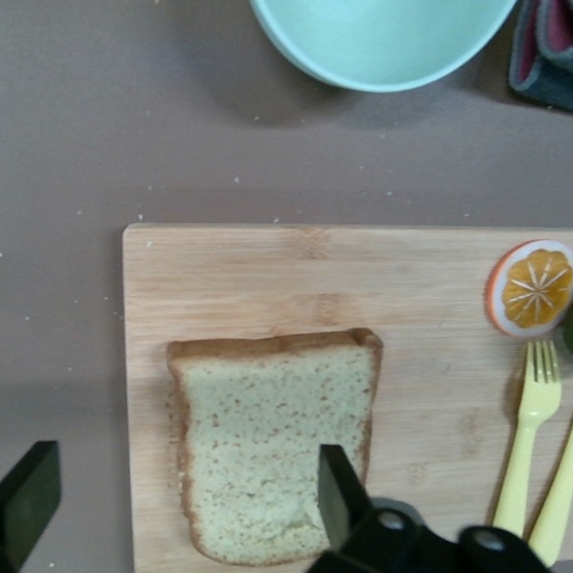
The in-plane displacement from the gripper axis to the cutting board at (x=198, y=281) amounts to 2 millimetres left and 54 millimetres up.
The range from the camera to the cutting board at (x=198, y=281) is 243 millimetres.
